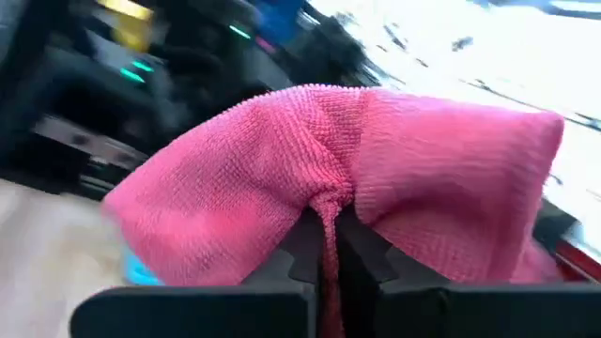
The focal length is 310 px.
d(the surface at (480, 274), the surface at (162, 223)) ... 10 cm
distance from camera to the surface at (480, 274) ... 8 cm
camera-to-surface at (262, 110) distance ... 10 cm
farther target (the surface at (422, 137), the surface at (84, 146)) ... the surface at (84, 146)
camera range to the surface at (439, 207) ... 9 cm
